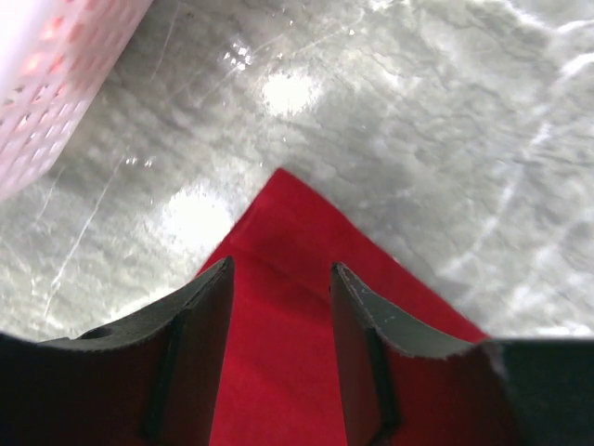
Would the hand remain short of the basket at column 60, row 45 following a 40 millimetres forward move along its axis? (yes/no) No.
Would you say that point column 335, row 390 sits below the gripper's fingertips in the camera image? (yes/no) Yes.
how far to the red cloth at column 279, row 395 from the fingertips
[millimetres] 95 millimetres.
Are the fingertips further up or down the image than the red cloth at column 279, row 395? Up.
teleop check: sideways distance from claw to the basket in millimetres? Left by 59 millimetres.
